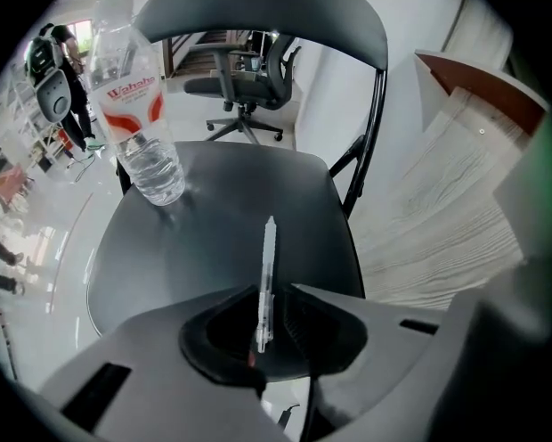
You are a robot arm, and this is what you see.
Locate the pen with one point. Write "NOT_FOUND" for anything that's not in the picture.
(266, 282)
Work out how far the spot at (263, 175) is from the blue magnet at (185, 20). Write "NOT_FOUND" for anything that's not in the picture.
NOT_FOUND
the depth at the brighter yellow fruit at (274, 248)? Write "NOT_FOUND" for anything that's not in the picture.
NOT_FOUND
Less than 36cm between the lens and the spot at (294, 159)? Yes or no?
yes
